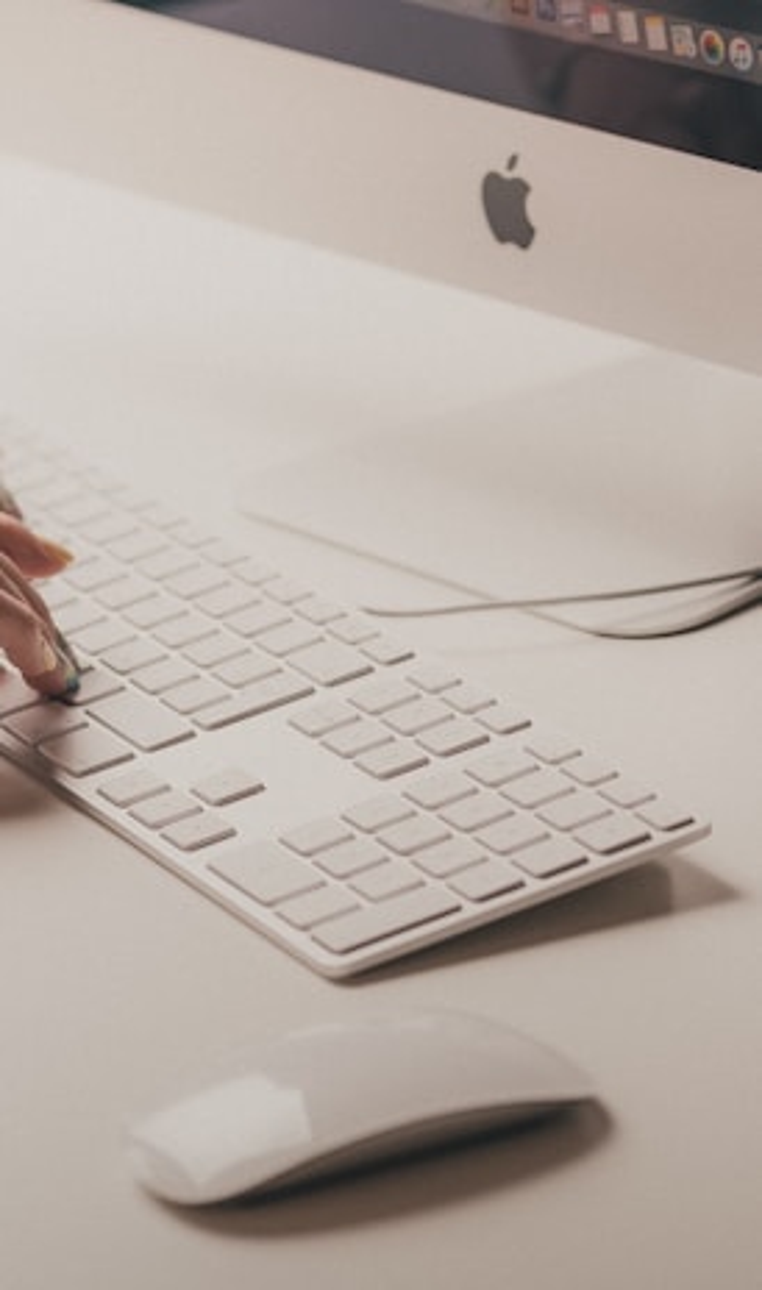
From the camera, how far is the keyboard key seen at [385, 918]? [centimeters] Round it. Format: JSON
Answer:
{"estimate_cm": 100}
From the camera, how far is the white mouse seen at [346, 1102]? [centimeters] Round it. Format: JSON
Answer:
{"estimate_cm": 92}
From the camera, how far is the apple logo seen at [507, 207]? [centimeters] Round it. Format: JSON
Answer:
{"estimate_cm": 124}
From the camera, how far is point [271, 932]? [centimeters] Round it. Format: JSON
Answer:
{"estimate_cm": 101}
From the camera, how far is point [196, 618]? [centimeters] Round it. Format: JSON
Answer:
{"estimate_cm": 117}
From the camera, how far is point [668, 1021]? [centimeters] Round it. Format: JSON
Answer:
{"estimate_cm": 99}
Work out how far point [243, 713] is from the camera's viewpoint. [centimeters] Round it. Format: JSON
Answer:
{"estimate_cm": 111}
